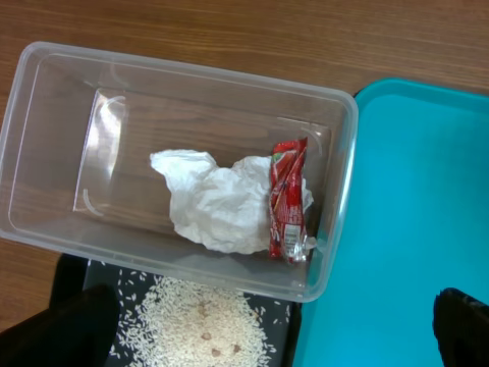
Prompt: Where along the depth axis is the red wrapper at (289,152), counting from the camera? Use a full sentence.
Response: In this image, the depth of the red wrapper at (289,152) is roughly 36.0 centimeters.

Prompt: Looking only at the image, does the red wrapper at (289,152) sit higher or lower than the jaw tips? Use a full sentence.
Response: The red wrapper at (289,152) is higher in the image.

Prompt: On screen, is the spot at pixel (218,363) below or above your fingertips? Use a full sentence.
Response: In the photo, the spot at pixel (218,363) is below the fingertips.

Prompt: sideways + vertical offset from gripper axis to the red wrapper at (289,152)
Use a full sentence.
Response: The in-plane displacement from the gripper axis to the red wrapper at (289,152) amounts to 1.2 centimeters right and 5.6 centimeters down.

